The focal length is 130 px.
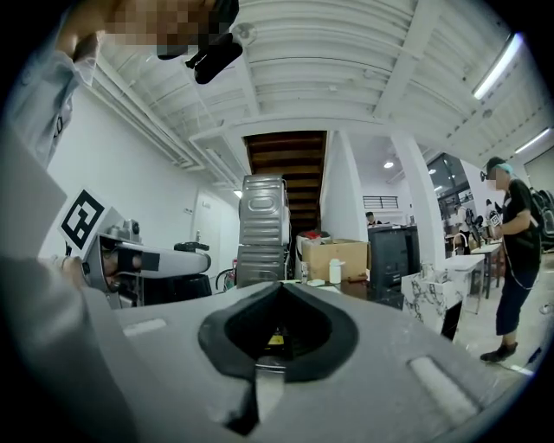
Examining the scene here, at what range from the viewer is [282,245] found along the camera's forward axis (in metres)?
1.352

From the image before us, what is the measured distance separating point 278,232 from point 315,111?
1.605 meters

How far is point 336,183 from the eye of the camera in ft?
6.358

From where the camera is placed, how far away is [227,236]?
12.548 ft

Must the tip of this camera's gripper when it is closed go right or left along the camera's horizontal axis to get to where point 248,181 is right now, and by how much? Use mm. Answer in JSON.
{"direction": "left", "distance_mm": 395}

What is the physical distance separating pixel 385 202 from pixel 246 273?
756.1cm

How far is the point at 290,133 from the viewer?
1.862 meters

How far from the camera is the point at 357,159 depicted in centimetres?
470.5

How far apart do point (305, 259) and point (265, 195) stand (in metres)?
0.816

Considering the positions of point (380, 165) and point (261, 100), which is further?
point (380, 165)

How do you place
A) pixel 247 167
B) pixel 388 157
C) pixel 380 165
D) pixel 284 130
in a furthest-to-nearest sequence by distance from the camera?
1. pixel 380 165
2. pixel 388 157
3. pixel 247 167
4. pixel 284 130

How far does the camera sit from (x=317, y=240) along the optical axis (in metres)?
1.306

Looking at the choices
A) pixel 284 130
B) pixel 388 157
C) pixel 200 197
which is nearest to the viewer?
pixel 284 130

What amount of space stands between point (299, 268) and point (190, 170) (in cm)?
265.0

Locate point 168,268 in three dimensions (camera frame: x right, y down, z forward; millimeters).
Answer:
(-117, 53, 106)

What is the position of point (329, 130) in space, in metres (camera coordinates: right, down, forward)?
(0.675, -1.228, 1.574)

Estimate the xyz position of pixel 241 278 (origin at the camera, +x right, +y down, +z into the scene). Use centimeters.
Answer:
(-42.2, 65.3, 130.7)

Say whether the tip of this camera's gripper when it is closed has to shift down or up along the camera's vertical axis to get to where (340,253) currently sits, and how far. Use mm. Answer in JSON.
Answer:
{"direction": "down", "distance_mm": 252}

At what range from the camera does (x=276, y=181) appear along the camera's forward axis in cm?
150.0

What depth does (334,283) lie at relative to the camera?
90.3 centimetres

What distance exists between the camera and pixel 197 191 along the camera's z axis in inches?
101.73

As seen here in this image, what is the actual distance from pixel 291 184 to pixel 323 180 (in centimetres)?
75.7

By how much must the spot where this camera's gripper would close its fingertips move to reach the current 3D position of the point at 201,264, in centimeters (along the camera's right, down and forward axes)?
(-8.7, 0.2, 2.9)

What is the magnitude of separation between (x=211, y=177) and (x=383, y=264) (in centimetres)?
365.7

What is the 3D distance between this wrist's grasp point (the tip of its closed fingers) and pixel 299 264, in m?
1.923

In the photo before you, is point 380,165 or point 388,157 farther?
point 380,165
